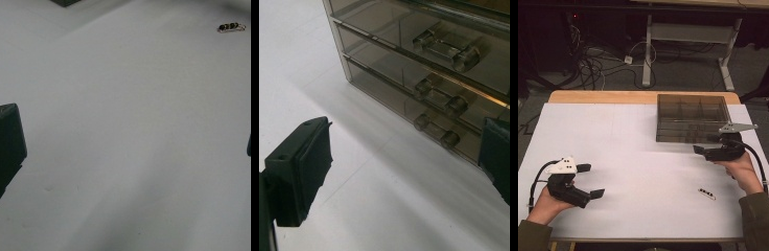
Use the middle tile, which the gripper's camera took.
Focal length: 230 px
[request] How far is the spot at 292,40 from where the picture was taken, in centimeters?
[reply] Approximately 31.4 centimeters.
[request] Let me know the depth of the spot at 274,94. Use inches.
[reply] Approximately 9.7 inches.
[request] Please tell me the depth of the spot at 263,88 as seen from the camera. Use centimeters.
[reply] Approximately 25.6 centimeters.
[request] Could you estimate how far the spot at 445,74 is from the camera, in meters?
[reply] Approximately 0.134 meters.
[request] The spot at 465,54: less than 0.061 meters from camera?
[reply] Nope.
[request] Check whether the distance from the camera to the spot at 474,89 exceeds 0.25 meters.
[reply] Nope.
